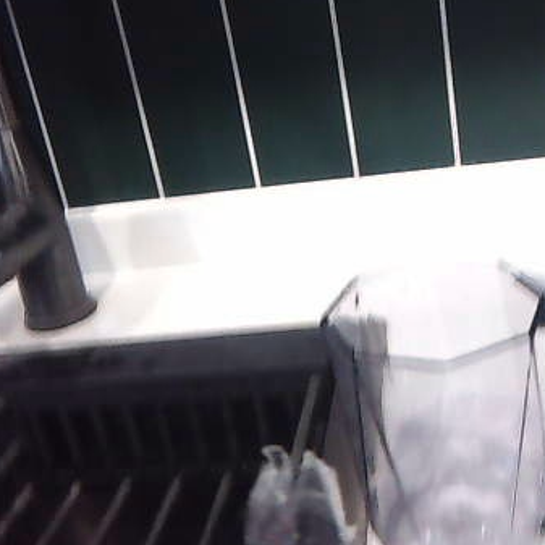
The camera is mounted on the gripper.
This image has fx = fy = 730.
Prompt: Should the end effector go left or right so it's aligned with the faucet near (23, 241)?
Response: left

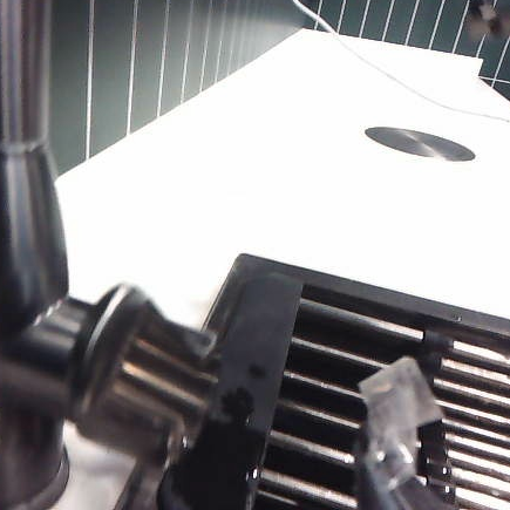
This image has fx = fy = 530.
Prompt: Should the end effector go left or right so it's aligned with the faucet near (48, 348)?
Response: left

